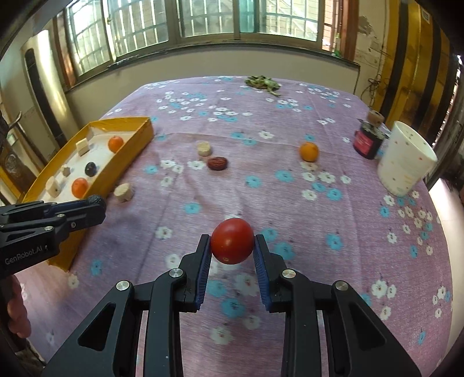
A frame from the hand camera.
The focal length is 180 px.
Operator: What would you say the width of the smooth red tomato is? Give it in millimeters. Reply in plain English.
Robot: Just about 28 millimetres.
